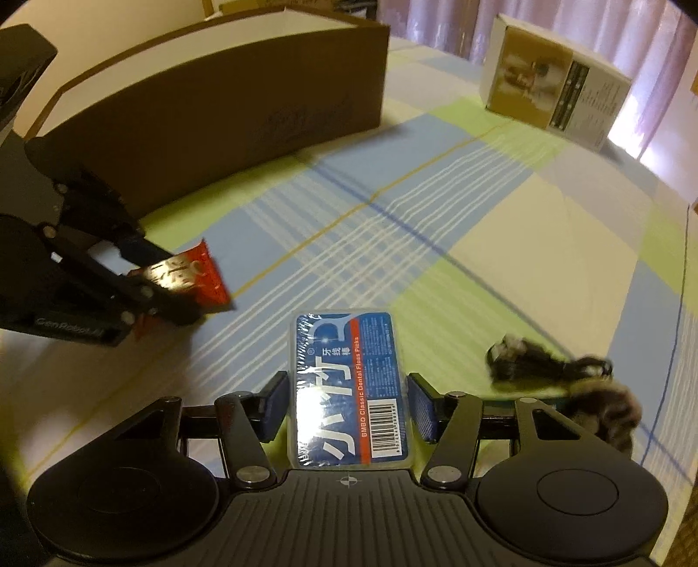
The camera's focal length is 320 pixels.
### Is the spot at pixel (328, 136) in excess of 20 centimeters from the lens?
Yes.

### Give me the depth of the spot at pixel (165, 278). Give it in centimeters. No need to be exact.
Its depth is about 18 centimeters.

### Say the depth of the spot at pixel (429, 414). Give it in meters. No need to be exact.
0.10 meters from the camera.

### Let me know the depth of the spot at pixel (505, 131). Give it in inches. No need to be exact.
The camera is 13 inches from the spot at pixel (505, 131).

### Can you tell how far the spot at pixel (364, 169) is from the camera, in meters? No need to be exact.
0.27 meters.

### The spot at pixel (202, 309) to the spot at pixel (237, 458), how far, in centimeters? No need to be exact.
Approximately 15 centimeters.

